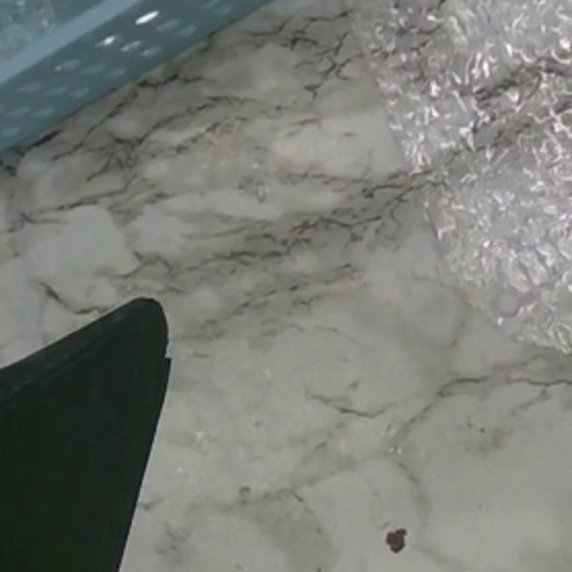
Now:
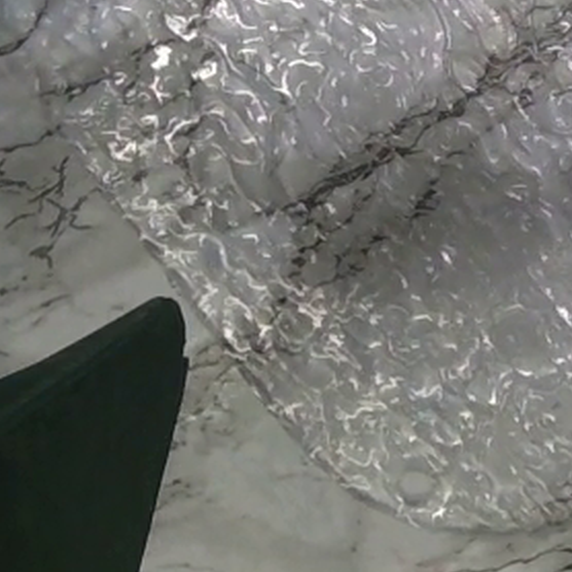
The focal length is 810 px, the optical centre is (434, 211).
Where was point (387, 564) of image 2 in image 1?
[473, 362]
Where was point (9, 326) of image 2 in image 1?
[274, 131]
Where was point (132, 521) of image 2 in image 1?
on the gripper
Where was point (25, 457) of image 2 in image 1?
on the gripper
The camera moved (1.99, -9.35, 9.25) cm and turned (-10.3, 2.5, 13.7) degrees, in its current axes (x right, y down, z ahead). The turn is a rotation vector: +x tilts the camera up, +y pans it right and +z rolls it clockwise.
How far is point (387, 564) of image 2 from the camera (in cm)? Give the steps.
Same point in image 1: (473, 362)
Lens distortion: small
Corrected for the turn = (473, 362) rotated by (10.3, -2.5, -13.7) degrees = (454, 207)
Parallax in y = 207 - 564 = -357 px
Pixels from centre = 207 - 211 = -4 px
Depth = (focal length * move down - pixels from centre * move ahead) / parallax = (810 * (-9.35) - (-4) * 9.25) / (-357) = (-7573.5 - (-37)) / (-357) = -7536.5 / (-357) = 21.1 cm
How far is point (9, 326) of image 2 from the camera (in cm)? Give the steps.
Same point in image 1: (274, 131)
Lens distortion: small
Corrected for the turn = (274, 131) rotated by (10.3, -2.5, -13.7) degrees = (199, 26)
Parallax in y = 26 - 326 = -300 px
Pixels from centre = 26 - 211 = -185 px
Depth = (focal length * move down - pixels from centre * move ahead) / parallax = (810 * (-9.35) - (-185) * 9.25) / (-300) = (-7573.5 - (-1711.25)) / (-300) = -5862.25 / (-300) = 19.5 cm
